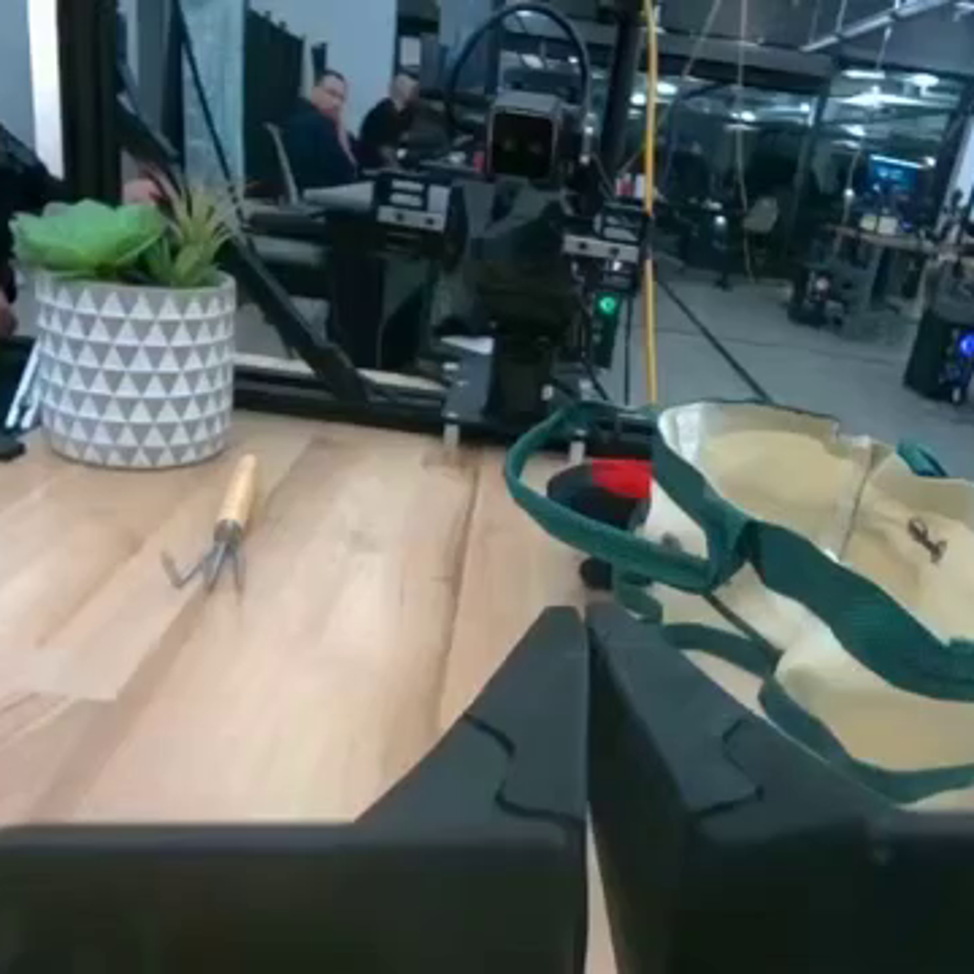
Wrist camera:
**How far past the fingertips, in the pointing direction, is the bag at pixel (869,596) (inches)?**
Around 4.3 inches to go.

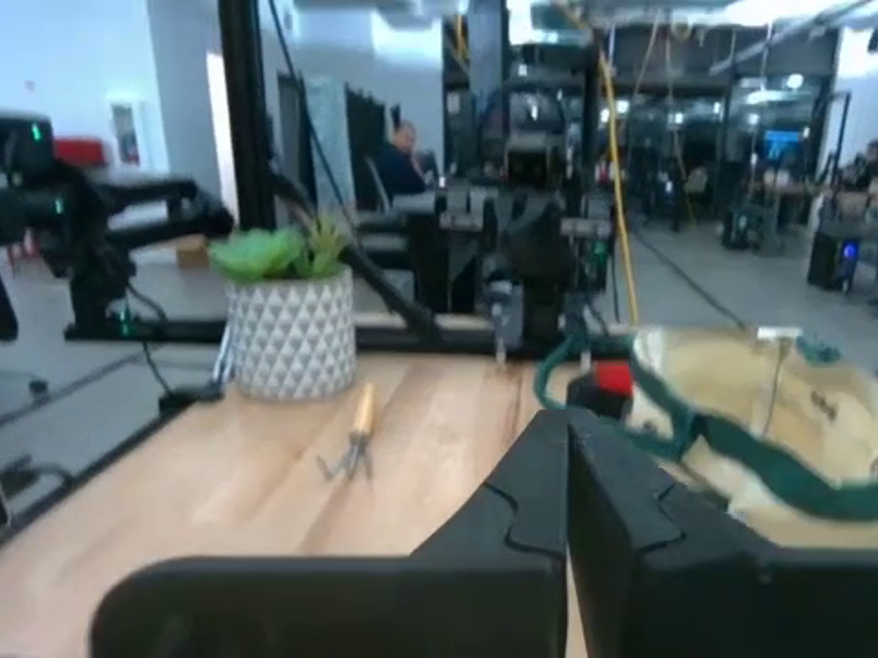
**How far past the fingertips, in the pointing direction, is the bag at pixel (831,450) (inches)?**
Around 7.6 inches to go.

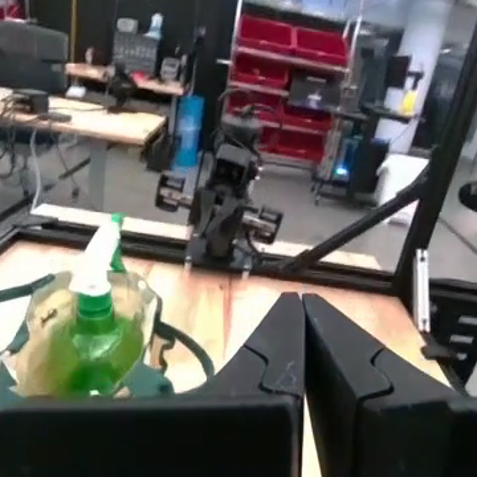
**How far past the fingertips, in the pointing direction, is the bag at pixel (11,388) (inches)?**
Around 5.4 inches to go.

